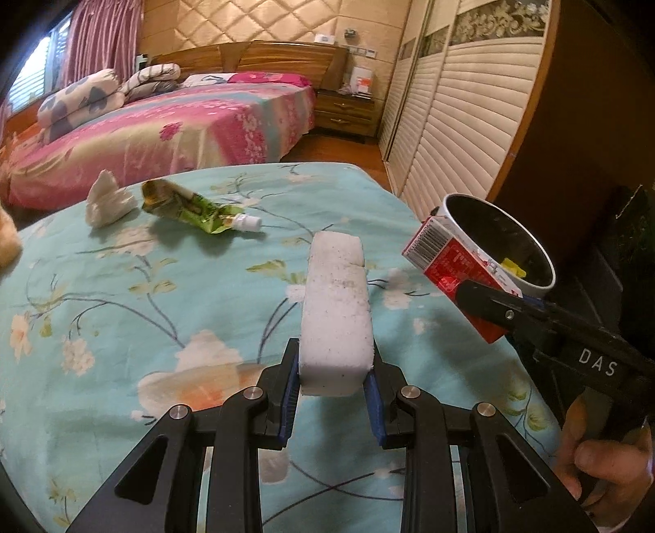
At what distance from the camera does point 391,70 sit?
163.8cm

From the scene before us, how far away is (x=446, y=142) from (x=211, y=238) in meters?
0.85

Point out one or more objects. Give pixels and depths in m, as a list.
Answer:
- sponge (337,312): 0.106 m

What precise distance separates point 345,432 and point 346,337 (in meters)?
0.08

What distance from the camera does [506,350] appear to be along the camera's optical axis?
0.665ft

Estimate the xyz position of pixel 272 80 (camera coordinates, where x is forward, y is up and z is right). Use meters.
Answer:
(1.442, 1.483, -0.435)

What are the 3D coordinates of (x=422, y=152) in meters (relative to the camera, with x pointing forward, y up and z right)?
(0.983, 0.571, 0.394)

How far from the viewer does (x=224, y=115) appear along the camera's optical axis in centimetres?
60.0

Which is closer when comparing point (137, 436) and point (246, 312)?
point (137, 436)

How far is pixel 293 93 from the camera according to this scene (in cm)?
120.6

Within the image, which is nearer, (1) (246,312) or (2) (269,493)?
(2) (269,493)

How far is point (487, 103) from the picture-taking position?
0.48 meters

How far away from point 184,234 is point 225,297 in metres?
0.10

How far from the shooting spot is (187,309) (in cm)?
18.3

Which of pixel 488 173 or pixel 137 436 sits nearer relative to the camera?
pixel 137 436

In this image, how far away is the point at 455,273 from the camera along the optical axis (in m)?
0.16

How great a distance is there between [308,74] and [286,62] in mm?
230

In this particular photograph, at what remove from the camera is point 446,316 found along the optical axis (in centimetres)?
21.2
